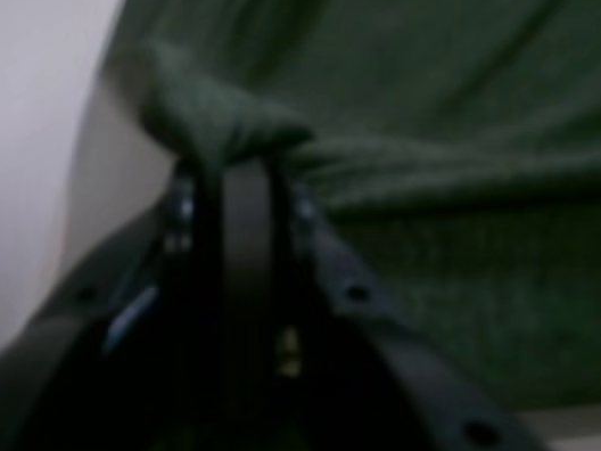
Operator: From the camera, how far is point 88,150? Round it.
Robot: 22 cm
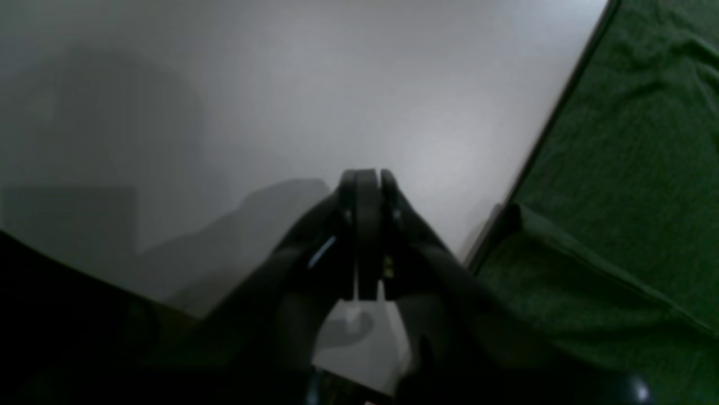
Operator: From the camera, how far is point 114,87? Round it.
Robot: 12 cm
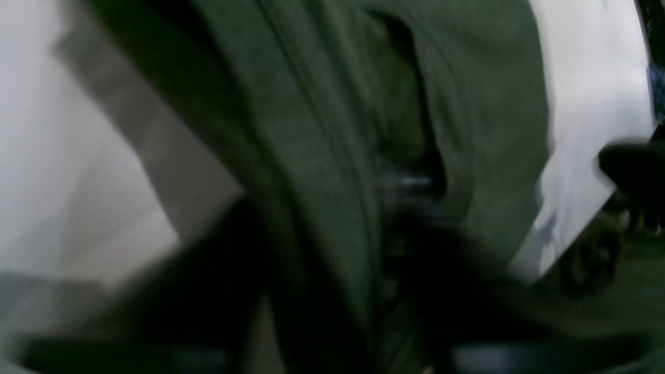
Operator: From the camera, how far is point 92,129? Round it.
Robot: 7 cm
